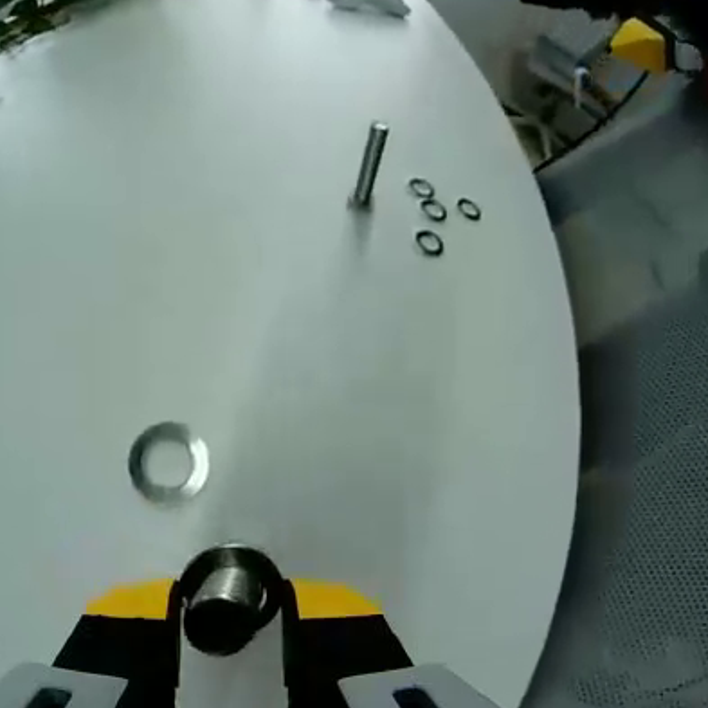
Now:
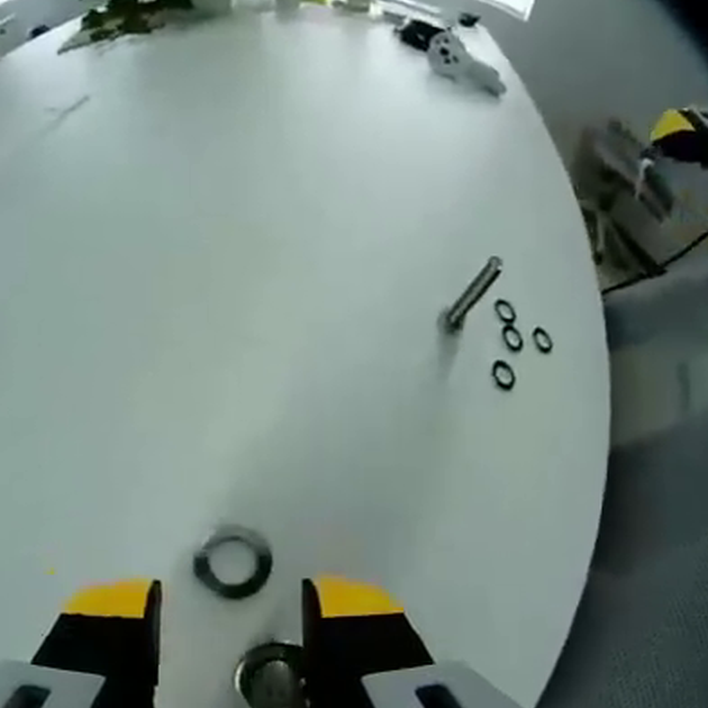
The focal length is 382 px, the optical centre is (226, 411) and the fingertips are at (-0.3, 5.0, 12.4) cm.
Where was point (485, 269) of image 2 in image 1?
[371, 137]
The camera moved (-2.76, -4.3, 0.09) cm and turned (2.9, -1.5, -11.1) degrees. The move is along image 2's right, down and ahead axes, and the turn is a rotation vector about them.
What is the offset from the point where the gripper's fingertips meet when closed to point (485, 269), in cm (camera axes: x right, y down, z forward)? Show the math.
In image 1: (371, 137)
Lens distortion: too large to triangulate
Estimated depth ≈ 14.8 cm
Right of the camera ≈ 12.9 cm
Down from the camera ≈ -7.1 cm
Offset = (right, down, depth) − fingertips = (12.9, -7.1, 14.8) − (-0.3, 5.0, 12.4) = (13.2, -12.1, 2.4) cm
Between the fingers? no
